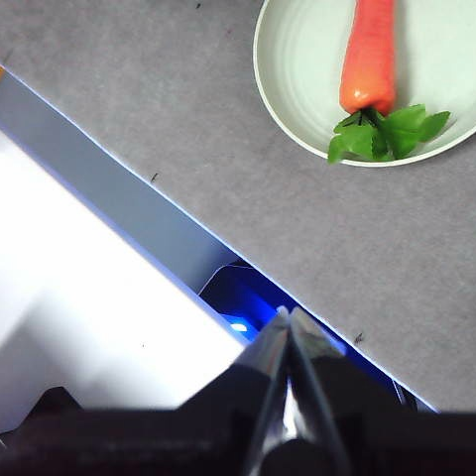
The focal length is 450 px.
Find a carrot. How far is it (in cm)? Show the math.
Pixel: (367, 84)
Edges: (345, 58), (394, 58)
Size in pixels = 394 − 345 = 49 px
Physical size ≈ 3.4 cm
Depth = focal length × physical size / size in pixels = 450 × 3.4 / 49 = 31.2 cm
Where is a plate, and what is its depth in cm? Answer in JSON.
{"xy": [464, 50], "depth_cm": 32.8}
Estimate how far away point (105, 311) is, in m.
0.377
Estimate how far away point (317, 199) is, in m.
0.346
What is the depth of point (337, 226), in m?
0.339
